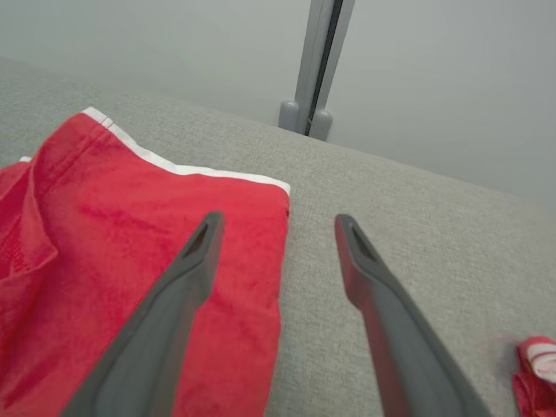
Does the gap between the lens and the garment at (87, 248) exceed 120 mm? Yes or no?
Yes
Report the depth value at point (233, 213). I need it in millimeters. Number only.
202
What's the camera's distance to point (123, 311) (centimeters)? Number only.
16
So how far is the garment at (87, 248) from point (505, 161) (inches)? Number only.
26
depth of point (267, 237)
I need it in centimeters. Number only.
19
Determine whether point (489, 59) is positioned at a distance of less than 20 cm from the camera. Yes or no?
No
